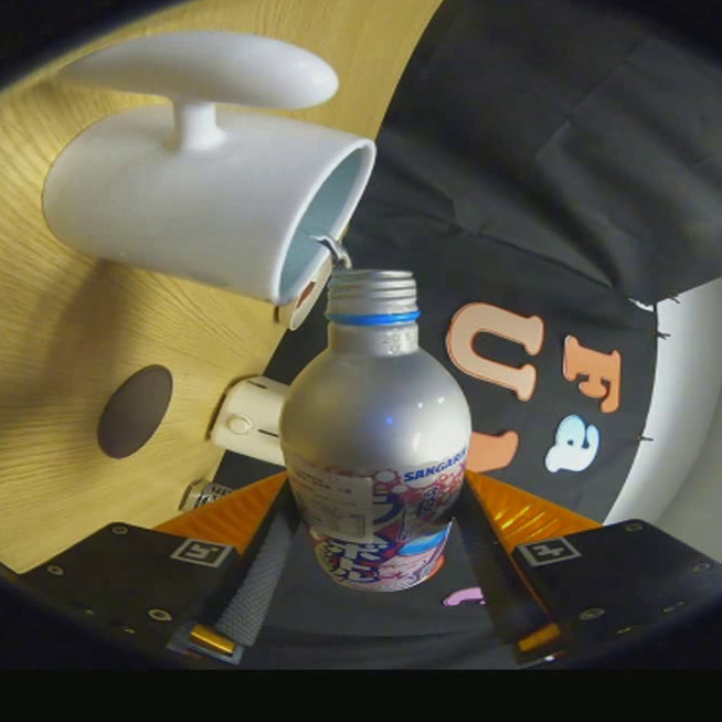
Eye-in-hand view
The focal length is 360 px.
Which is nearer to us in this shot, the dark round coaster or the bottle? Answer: The bottle
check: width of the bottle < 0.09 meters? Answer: Yes
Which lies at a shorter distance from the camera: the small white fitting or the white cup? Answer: The white cup
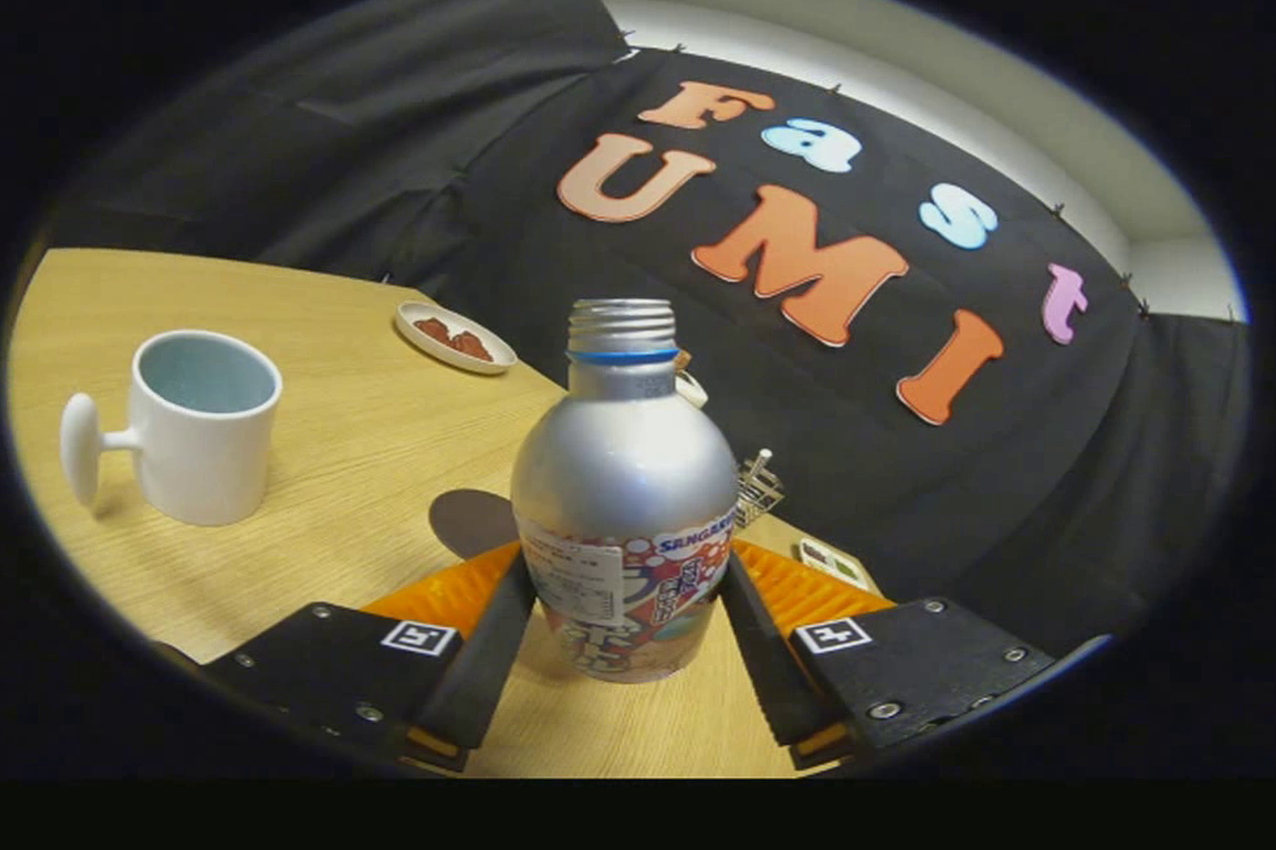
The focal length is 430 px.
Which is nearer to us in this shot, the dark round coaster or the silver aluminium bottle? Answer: The silver aluminium bottle
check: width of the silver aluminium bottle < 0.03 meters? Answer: No
